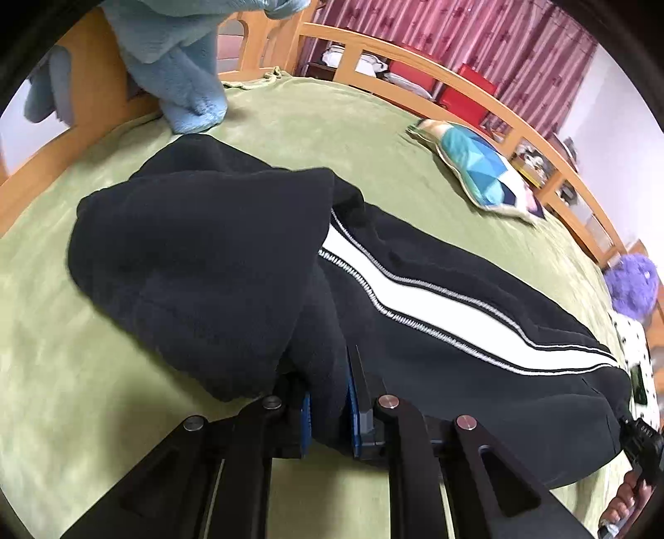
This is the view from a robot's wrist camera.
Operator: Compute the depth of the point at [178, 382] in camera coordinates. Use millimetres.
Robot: 134 mm.
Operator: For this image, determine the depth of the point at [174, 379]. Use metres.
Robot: 0.134 m.
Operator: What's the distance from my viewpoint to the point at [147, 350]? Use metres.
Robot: 0.137 m.
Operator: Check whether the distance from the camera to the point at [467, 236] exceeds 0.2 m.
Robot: Yes.
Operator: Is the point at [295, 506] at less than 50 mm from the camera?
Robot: No.
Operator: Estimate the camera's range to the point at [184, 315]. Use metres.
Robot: 0.107 m.
